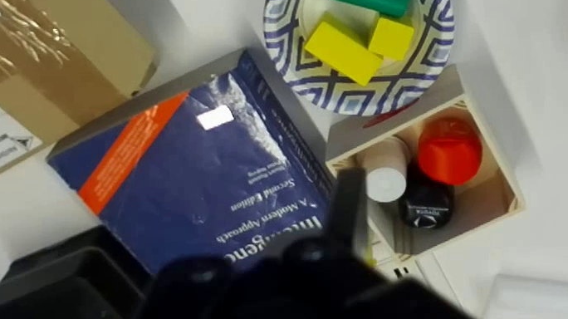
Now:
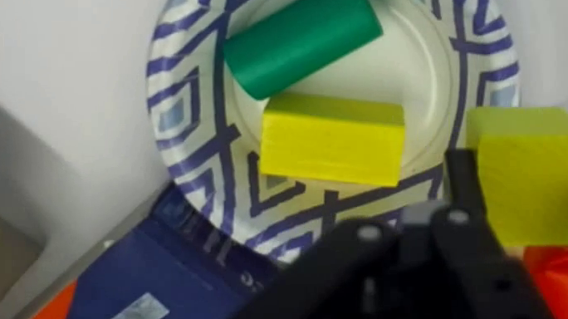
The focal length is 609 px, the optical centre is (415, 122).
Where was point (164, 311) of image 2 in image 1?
[231, 118]
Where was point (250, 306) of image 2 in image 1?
on the gripper
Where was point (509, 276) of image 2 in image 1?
on the gripper
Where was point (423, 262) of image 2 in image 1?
on the gripper
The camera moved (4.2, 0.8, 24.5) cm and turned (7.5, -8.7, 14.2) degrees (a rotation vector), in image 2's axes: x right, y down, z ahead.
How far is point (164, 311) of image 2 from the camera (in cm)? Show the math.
In image 1: (231, 118)
Lens distortion: small
Without the rotation = (231, 118) rotated by (-7.5, 8.7, -14.2) degrees = (340, 230)
Parallax in x = 340 - 164 = 176 px
Pixels from centre = 340 - 415 = -75 px
Depth = (focal length * move right - pixels from centre * move ahead) / parallax = (609 * 4.2 - (-75) * 24.5) / 176 = (2557.8 - (-1837.5)) / 176 = 4395.3 / 176 = 25.0 cm
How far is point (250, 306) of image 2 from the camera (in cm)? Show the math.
In image 1: it moves with the camera, so can't triangulate
Depth by eye ~ 9.8 cm
